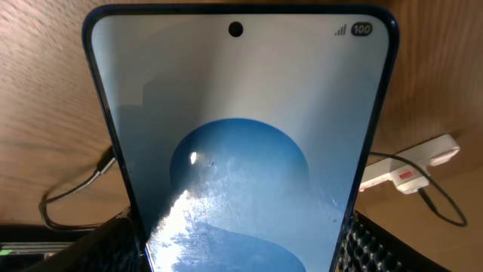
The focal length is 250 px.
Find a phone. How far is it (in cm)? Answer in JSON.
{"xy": [242, 86], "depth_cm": 6.8}
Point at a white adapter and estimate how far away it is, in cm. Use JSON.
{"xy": [433, 152], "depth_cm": 37.8}
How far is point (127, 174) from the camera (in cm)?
8.2
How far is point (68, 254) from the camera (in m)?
0.061
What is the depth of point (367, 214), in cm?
77.5
